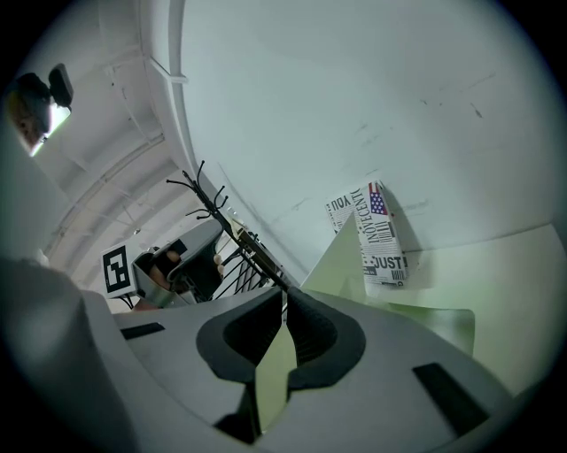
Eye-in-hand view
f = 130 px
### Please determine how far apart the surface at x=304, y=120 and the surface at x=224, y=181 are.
907 mm

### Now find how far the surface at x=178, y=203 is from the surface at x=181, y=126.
3846 mm

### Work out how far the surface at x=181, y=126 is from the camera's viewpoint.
800 mm

